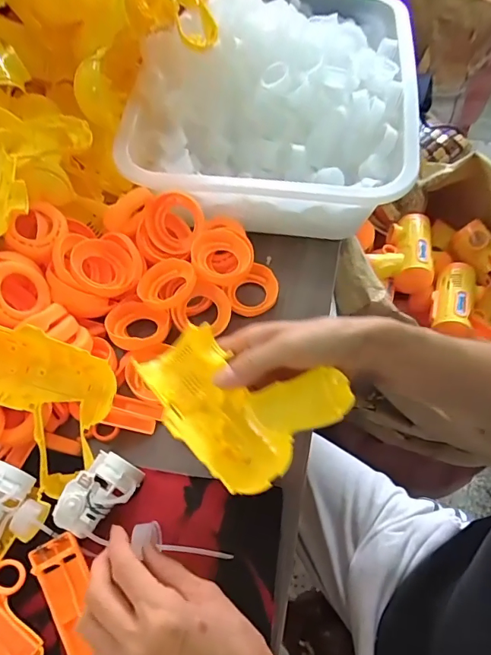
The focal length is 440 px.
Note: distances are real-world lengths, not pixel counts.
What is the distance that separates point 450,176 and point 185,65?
470 millimetres

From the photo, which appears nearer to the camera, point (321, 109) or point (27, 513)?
point (27, 513)

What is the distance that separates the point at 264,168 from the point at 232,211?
0.223ft

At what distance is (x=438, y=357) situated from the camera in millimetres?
349

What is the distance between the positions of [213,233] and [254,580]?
0.325 meters

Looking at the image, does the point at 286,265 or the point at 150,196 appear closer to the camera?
the point at 150,196

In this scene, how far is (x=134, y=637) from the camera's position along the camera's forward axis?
22.5 cm

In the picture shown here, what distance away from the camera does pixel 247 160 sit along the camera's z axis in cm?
51.4

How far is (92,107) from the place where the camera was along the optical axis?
47.2 centimetres

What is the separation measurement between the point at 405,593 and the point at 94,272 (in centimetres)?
42.7

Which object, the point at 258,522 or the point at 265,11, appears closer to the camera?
the point at 258,522

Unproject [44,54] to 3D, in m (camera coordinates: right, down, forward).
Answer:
(-0.216, -0.283, 0.528)

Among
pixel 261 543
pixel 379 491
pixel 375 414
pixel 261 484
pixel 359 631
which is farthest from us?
pixel 375 414

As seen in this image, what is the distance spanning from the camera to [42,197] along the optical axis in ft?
1.468

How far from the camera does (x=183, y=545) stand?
1.057 feet

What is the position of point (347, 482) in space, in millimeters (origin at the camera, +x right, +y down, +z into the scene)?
(120, 185, 496)

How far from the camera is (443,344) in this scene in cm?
35.3

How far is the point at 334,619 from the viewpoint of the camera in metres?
0.467

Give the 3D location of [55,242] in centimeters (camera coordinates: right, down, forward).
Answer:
(-17.9, -7.5, 43.2)

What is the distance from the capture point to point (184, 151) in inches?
18.68

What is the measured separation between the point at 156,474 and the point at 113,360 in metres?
0.121

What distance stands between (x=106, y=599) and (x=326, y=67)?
516 mm

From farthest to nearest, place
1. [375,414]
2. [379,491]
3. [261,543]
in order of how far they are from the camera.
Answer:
1. [375,414]
2. [379,491]
3. [261,543]
